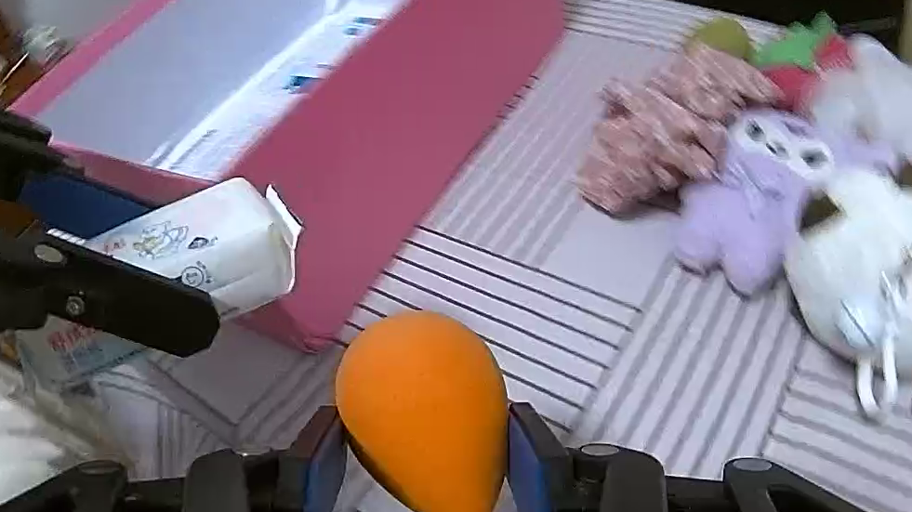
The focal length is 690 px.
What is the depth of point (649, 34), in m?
0.410
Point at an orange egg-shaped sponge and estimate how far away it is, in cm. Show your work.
Position in the image: (418, 387)
Opposite edges: (359, 456), (506, 392)
Size in pixels = √((506 − 359)² + (456 − 392)²) = 160 px
True size ≈ 3.5 cm
Distance from the camera = focal length × true size / size in pixels = 690 × 3.5 / 160 = 15.1 cm
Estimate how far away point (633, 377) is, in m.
0.260
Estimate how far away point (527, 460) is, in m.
0.122
